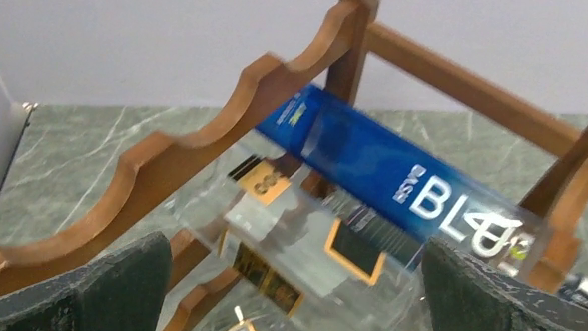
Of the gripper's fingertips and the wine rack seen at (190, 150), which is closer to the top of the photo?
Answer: the wine rack seen at (190, 150)
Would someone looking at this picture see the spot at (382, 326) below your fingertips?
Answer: yes
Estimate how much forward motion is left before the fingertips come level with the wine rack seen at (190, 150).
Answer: 96 mm
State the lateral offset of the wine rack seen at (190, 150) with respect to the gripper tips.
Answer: 66 mm left
